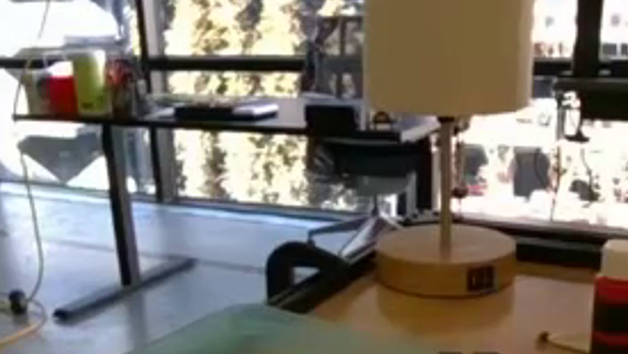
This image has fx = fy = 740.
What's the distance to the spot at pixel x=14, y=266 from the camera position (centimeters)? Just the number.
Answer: 353.2
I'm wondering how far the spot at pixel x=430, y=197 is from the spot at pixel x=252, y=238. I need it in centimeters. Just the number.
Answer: 159.1
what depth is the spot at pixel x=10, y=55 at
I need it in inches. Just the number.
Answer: 188.1
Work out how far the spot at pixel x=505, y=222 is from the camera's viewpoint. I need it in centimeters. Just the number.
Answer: 84.1
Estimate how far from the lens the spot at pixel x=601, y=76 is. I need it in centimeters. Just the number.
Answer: 121.2
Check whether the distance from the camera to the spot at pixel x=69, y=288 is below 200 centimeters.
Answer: No.
